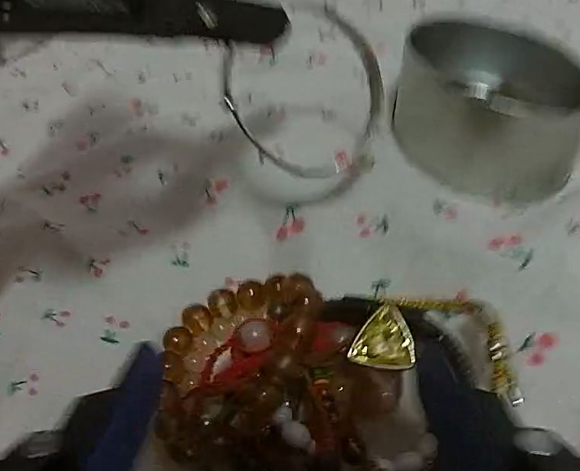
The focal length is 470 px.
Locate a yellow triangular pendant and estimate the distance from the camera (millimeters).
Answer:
(382,341), 138 millimeters

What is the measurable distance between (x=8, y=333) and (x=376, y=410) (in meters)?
0.144

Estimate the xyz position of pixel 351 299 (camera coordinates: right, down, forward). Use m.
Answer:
(0.020, 0.021, 0.153)

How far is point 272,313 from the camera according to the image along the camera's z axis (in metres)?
0.148

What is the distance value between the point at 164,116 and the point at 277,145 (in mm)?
86

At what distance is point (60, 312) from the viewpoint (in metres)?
0.172

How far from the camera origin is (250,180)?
22.0cm

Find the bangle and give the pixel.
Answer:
[363, 81]

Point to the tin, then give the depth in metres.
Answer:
[493, 104], 0.169 metres

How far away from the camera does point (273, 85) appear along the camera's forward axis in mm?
265

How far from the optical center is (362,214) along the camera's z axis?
196 mm

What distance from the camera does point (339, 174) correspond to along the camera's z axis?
21.0cm

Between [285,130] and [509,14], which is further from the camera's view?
[509,14]

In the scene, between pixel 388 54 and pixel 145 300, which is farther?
pixel 388 54

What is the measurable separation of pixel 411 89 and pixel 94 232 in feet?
0.526

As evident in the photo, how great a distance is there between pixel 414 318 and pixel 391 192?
0.235ft

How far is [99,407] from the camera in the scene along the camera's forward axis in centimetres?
8.7

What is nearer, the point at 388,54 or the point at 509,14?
the point at 388,54

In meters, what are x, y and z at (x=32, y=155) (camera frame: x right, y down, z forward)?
(-0.166, -0.052, 0.270)

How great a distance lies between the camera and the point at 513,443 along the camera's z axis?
7.6 centimetres
